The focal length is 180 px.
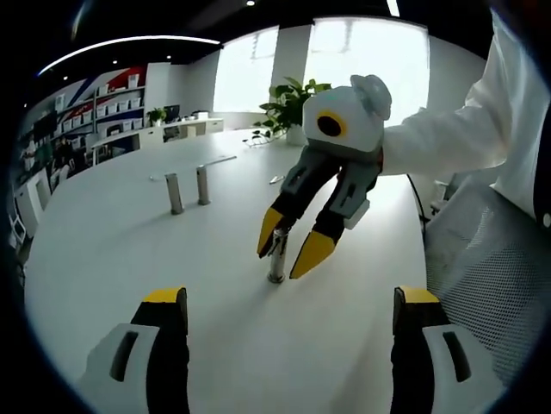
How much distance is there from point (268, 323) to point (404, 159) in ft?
0.77

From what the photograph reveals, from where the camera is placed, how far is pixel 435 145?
0.17 meters

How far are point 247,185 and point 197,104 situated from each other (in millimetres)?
4883

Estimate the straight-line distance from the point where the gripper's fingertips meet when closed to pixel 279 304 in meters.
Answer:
0.06

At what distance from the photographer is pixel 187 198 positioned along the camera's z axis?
1.029 ft

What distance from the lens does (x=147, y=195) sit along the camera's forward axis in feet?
1.00

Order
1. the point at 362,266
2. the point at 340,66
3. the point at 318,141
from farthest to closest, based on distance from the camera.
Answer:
the point at 340,66 > the point at 362,266 > the point at 318,141

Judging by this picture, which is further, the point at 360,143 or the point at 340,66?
the point at 340,66

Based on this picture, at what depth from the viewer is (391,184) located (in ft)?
1.79

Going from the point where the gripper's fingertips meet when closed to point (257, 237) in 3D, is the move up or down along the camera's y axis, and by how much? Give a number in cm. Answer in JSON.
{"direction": "up", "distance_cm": 2.2}

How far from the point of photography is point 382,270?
21.2cm

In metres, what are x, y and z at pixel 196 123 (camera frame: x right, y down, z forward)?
(-1.670, -1.604, 2.797)

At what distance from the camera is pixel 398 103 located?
1.67 metres

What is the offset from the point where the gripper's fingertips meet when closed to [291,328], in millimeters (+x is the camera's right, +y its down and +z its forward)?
(0, 48, 25)

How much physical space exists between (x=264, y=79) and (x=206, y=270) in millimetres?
3433

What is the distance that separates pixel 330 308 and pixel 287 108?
83.6cm

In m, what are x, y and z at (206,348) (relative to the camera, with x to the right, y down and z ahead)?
(-0.068, 0.115, 0.110)

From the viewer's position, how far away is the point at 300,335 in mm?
134

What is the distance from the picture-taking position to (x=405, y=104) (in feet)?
5.30

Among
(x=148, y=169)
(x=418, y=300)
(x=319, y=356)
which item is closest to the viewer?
(x=418, y=300)

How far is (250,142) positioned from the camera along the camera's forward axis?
82.9 centimetres

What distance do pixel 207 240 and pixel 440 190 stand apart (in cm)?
221.1

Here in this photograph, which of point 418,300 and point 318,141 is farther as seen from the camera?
point 318,141

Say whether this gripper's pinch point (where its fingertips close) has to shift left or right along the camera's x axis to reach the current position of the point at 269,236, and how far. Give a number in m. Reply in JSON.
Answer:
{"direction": "left", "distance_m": 0.020}

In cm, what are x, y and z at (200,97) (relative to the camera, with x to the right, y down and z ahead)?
(-222.6, -290.7, 362.0)

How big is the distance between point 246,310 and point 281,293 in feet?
0.13

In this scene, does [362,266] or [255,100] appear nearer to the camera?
[362,266]
